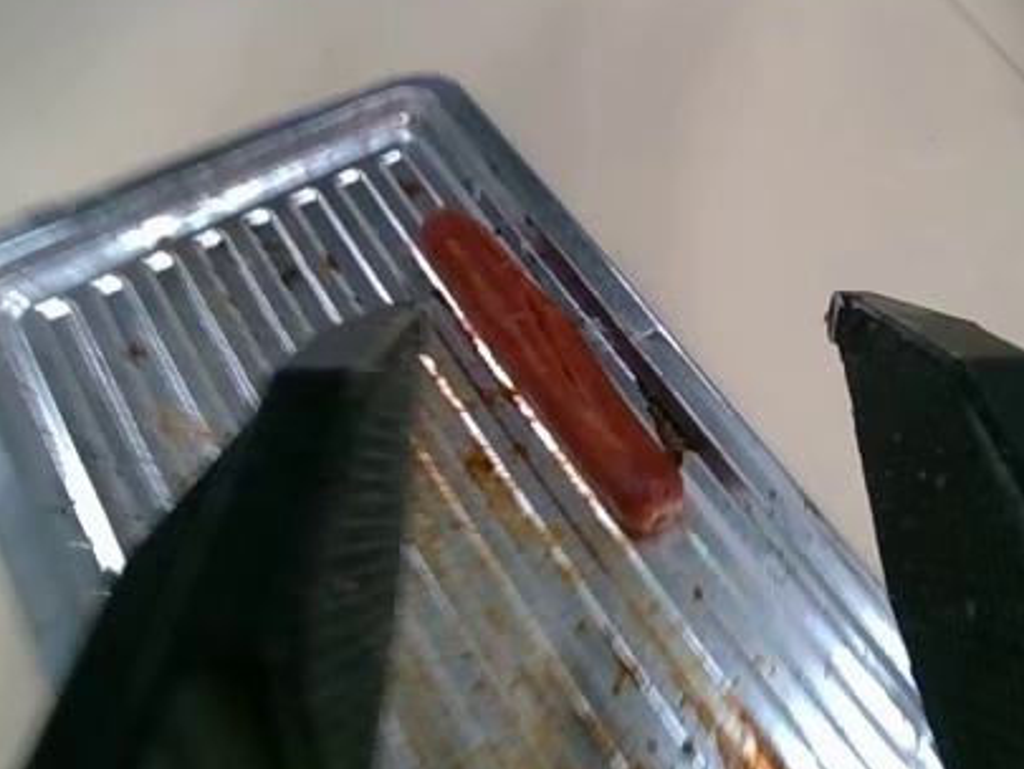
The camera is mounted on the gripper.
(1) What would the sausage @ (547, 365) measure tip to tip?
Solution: Around 3.5 in, longest side.
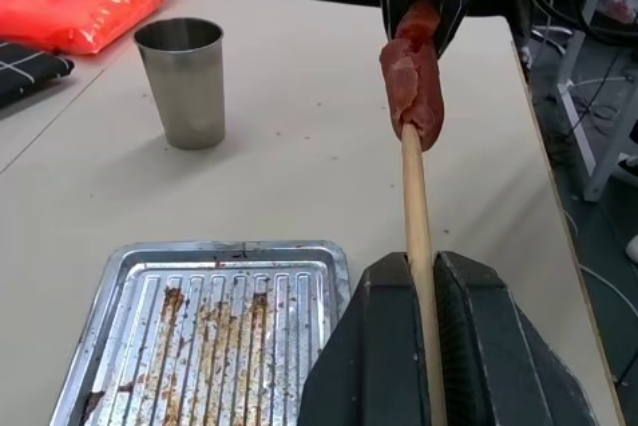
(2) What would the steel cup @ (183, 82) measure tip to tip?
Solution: Around 3.9 in, longest side.
